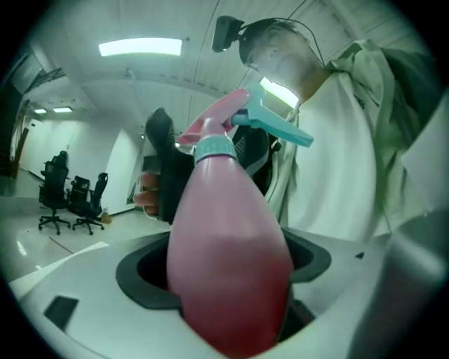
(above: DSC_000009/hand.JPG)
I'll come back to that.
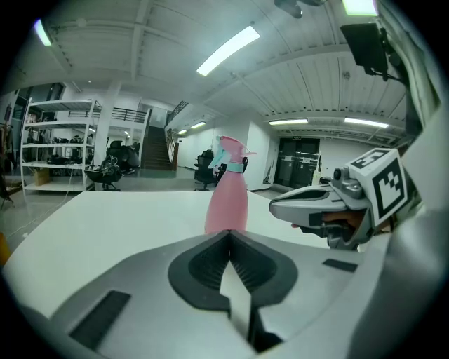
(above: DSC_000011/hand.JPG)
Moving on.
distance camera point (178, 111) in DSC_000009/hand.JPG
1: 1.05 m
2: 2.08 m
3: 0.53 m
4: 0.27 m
2
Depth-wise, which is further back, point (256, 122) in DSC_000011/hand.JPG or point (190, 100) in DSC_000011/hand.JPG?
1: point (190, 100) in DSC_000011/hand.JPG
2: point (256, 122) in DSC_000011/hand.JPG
2
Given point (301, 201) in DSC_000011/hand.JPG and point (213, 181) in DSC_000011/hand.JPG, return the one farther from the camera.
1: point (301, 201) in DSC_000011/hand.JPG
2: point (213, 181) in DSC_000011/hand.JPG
2
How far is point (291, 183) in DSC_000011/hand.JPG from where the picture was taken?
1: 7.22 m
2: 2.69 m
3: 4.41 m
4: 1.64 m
3
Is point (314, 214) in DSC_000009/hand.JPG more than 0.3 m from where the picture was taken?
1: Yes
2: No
2
